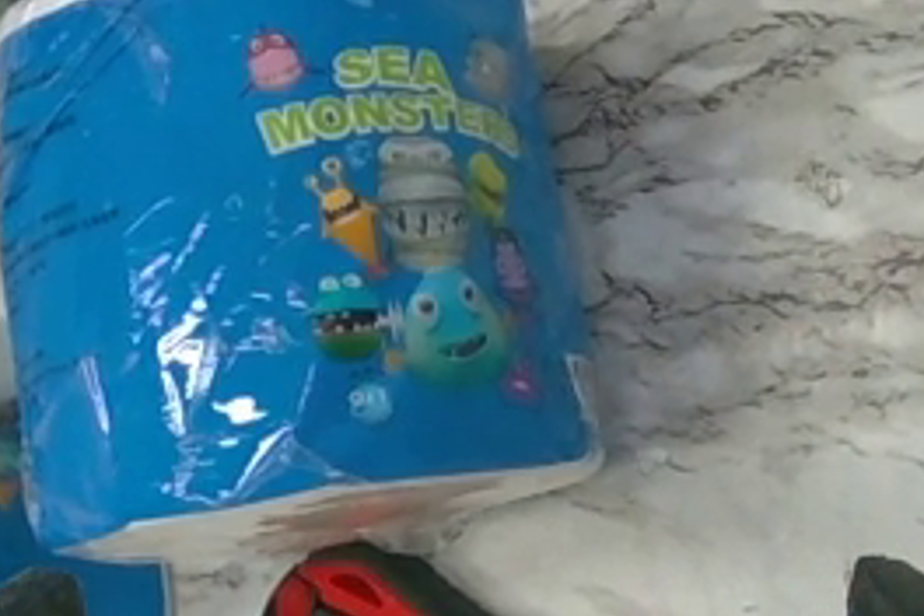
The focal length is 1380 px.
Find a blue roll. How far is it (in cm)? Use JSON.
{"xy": [292, 267], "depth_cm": 22.9}
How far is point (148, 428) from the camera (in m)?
0.23
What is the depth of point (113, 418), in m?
0.23
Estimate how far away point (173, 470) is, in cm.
23.0
